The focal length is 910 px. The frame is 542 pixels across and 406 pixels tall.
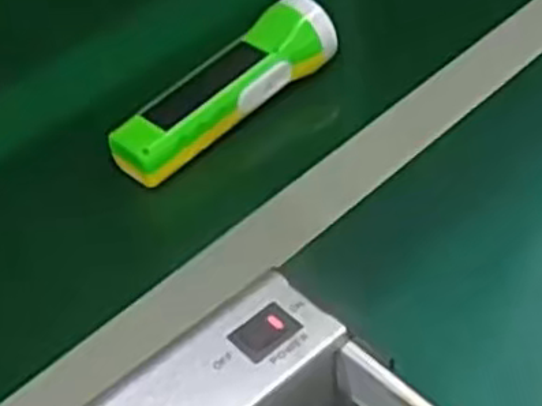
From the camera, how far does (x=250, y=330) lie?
0.975ft

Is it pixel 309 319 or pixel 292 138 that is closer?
pixel 309 319

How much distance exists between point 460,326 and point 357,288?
6.0 cm

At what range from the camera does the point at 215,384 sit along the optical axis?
0.284 meters

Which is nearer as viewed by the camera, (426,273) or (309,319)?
(309,319)

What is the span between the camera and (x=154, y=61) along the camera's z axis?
0.759 metres

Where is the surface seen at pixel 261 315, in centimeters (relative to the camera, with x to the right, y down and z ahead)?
(-0.3, 3.7, 30.2)

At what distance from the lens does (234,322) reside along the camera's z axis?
0.301m

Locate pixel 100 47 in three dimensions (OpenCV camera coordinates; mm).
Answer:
(-147, -134, 780)

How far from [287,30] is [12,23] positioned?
0.291 meters

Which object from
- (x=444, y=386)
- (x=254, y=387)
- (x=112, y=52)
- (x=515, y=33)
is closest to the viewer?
(x=254, y=387)

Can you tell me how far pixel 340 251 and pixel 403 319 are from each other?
51 millimetres

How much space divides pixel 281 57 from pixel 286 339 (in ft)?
1.125

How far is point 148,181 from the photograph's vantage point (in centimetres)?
57.3

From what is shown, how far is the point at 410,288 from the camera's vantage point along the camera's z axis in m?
0.506

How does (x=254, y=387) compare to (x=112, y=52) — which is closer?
(x=254, y=387)

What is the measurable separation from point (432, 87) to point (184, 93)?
0.164m

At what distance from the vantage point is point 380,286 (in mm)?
503

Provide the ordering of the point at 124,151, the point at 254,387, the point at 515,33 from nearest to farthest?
the point at 254,387 → the point at 124,151 → the point at 515,33

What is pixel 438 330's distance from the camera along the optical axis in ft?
1.626

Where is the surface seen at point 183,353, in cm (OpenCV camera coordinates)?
(-2.8, 4.9, 29.4)

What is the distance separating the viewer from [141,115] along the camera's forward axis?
0.581 metres

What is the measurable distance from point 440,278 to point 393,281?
0.087 ft
